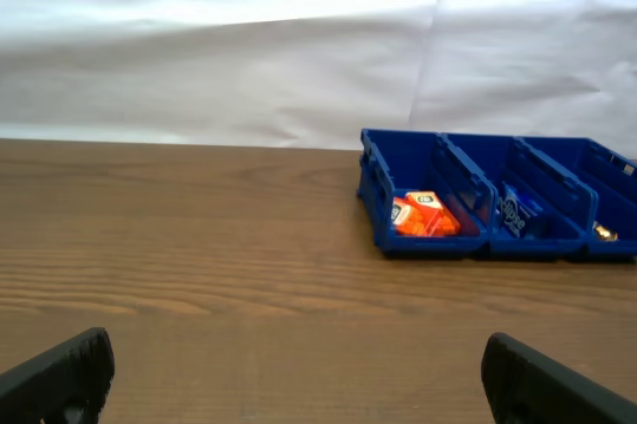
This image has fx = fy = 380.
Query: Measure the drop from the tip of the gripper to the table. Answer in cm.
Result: 16.0 centimeters
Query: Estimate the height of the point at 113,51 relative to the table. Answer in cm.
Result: 13.1 centimeters
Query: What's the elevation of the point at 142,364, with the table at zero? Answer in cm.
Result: 0.0 centimeters
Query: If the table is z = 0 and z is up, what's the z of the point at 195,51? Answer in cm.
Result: 13.6 centimeters
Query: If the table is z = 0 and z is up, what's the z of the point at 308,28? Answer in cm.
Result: 17.2 centimeters
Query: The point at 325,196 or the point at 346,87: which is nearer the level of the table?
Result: the point at 325,196
